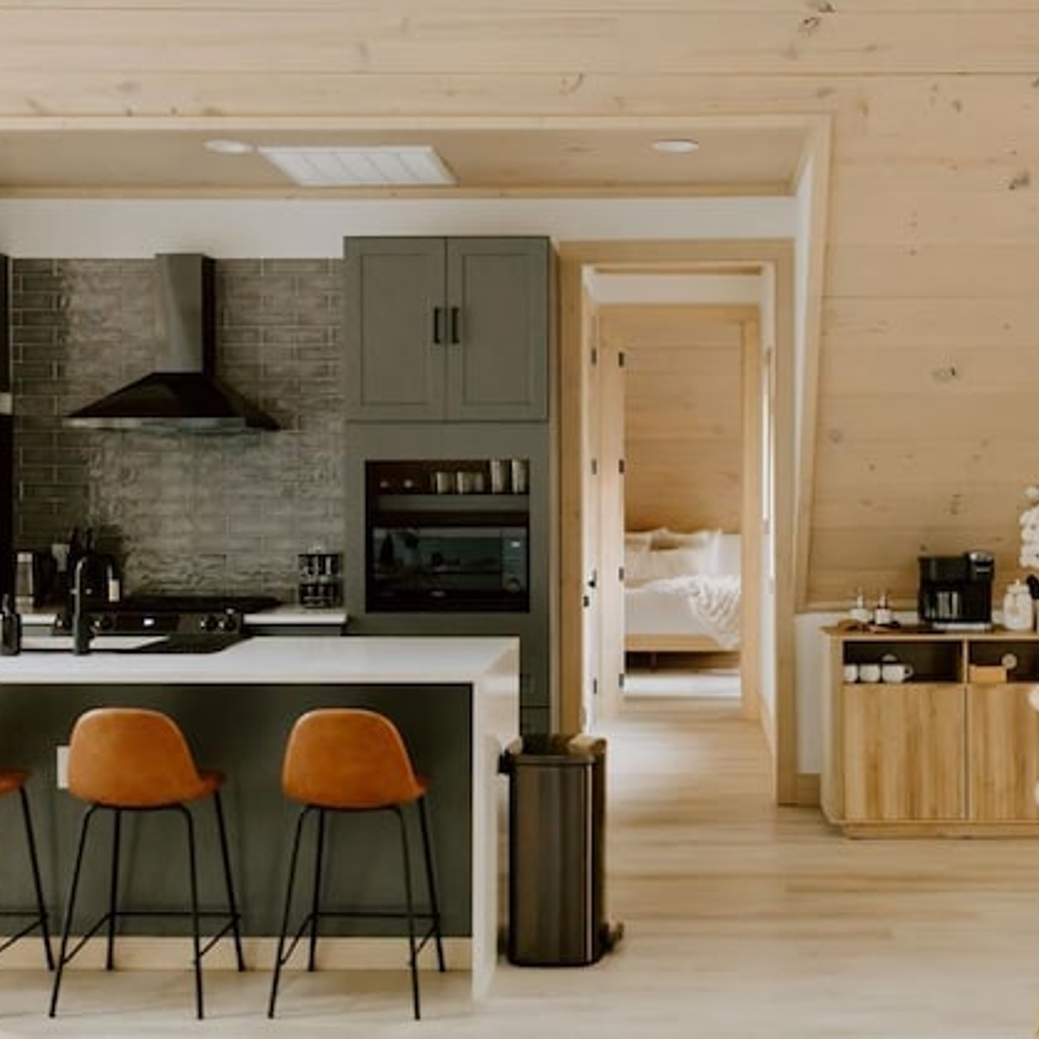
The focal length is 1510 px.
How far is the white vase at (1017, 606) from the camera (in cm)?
596.1
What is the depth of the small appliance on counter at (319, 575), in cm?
643.4
